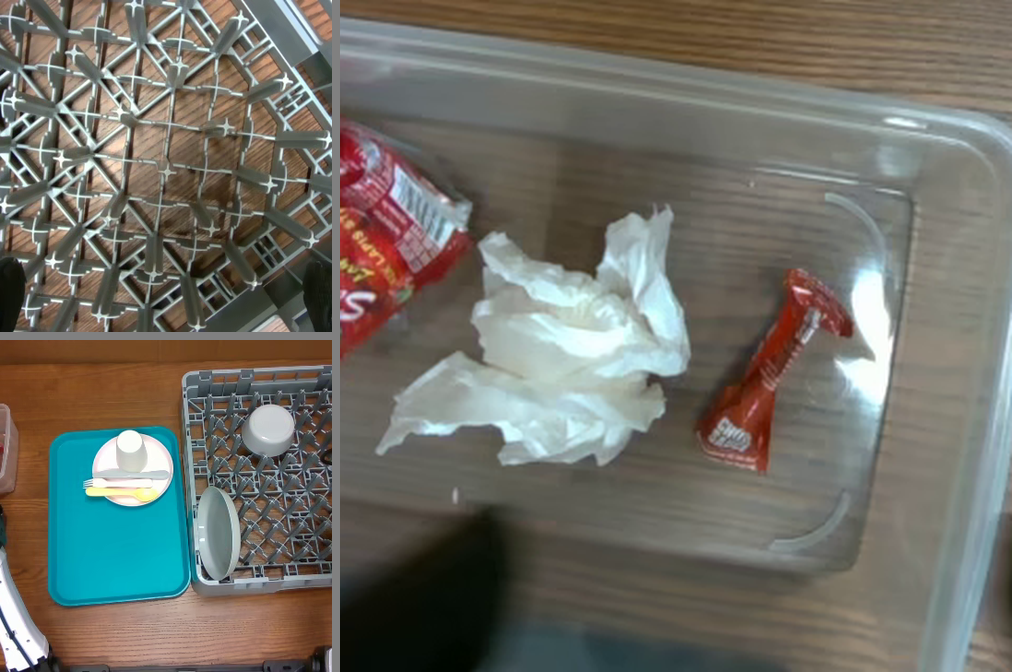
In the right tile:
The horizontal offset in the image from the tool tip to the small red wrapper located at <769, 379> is 4 mm right.
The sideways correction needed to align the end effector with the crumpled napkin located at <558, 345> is 67 mm left.
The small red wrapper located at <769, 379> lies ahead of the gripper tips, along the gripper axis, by 145 mm.
